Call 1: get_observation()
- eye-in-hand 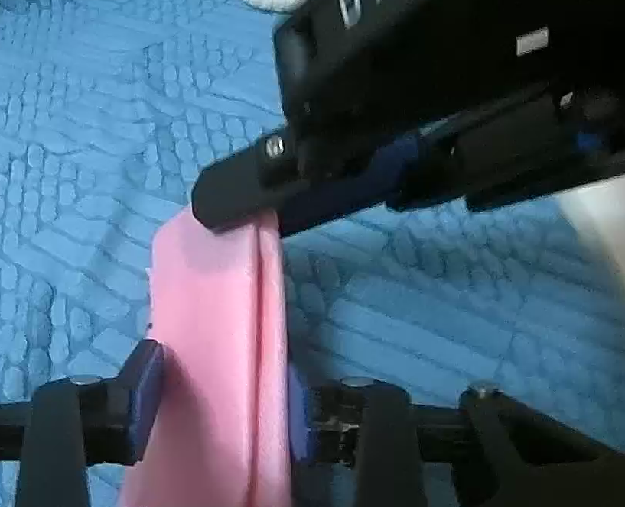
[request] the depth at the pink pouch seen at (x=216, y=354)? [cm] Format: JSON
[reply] {"result_cm": 13.9}
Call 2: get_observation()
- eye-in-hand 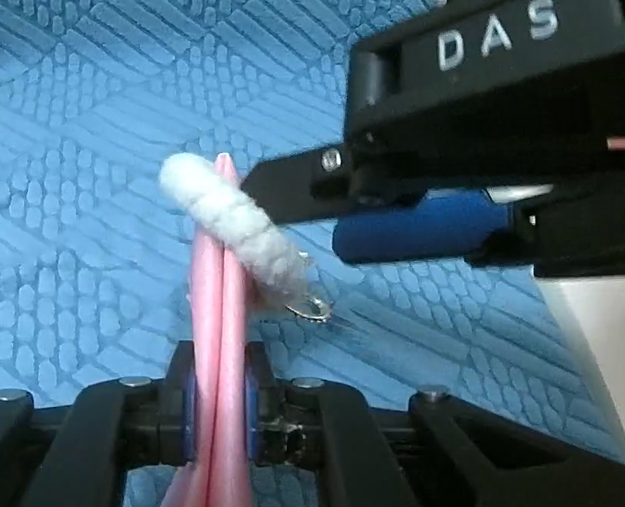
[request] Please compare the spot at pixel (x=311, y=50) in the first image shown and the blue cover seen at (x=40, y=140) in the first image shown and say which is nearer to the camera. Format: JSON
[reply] {"result": "spot at pixel (x=311, y=50) in the first image shown"}
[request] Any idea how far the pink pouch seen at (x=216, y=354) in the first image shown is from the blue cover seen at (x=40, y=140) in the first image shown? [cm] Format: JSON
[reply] {"result_cm": 18.5}
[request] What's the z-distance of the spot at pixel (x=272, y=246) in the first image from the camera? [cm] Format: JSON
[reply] {"result_cm": 15.1}
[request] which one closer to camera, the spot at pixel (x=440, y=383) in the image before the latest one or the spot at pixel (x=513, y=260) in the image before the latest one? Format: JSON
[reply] {"result": "spot at pixel (x=440, y=383) in the image before the latest one"}
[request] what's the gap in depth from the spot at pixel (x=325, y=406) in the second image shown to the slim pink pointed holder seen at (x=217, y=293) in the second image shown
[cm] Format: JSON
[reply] {"result_cm": 4.7}
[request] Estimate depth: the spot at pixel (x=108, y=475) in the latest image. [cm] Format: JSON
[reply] {"result_cm": 6.9}
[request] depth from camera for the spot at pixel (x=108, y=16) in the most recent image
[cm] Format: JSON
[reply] {"result_cm": 31.3}
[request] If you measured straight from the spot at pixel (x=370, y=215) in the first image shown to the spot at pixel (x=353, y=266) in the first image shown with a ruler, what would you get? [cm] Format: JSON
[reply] {"result_cm": 2.8}
